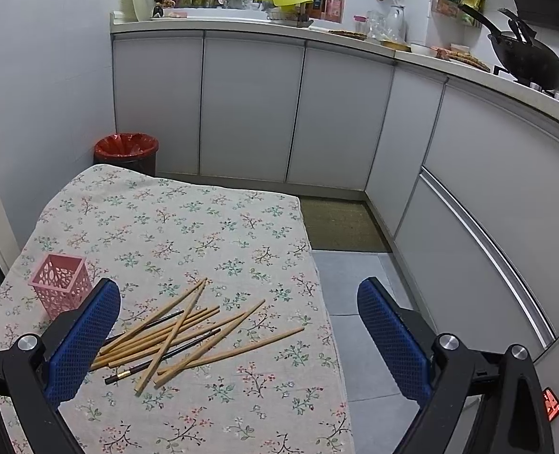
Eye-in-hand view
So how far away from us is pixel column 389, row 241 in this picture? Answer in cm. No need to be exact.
116 centimetres.
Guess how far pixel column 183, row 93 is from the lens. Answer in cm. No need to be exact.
105 centimetres.
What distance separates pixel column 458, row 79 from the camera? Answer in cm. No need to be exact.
67 centimetres.
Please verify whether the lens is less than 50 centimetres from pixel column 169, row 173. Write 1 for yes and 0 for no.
0
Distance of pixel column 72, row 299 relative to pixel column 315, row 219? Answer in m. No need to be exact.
1.07 metres.
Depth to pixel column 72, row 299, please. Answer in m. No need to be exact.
0.33 metres.
